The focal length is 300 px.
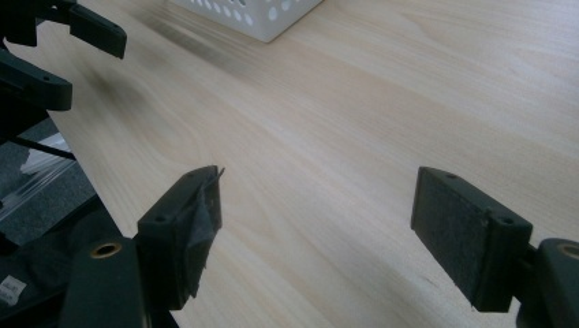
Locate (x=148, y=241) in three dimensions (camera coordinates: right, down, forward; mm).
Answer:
(-32, 17, 66)

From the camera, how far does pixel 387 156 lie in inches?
6.66

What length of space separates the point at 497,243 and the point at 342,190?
0.101 meters

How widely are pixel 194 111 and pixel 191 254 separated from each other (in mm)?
173

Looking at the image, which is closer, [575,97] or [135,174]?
[575,97]

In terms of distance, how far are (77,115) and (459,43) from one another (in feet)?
1.033

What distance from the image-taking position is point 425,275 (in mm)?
131

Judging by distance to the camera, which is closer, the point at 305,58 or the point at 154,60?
the point at 305,58

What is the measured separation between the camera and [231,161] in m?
0.192

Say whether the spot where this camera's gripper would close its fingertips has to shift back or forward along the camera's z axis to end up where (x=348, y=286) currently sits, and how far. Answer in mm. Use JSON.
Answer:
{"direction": "forward", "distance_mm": 23}

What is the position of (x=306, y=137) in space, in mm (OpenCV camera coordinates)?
(11, -17, 190)

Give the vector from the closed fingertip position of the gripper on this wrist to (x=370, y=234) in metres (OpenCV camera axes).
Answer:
(0.032, 0.028, 0.034)

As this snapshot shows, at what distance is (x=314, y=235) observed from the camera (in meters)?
0.153

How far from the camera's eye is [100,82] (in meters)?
0.282

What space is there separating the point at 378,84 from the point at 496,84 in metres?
0.069

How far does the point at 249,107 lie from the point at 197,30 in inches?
5.30

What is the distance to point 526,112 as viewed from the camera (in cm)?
16.5

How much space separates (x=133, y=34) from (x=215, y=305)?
30.4 centimetres

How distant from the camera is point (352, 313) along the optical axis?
129mm

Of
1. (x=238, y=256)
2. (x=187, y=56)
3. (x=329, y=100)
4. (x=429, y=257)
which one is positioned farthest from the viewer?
(x=187, y=56)

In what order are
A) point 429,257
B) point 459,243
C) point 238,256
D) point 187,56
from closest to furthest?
point 459,243 < point 429,257 < point 238,256 < point 187,56

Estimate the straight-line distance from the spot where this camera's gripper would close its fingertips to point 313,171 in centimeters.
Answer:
6.2

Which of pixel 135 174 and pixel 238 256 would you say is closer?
pixel 238 256

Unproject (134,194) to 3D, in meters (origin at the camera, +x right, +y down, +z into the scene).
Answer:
(-0.102, 0.021, 0.196)

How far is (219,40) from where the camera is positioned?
276mm

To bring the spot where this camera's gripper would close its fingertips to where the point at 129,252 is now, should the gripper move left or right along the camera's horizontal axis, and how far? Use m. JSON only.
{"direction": "left", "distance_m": 0.043}

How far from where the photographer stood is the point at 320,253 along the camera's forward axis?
0.147 metres
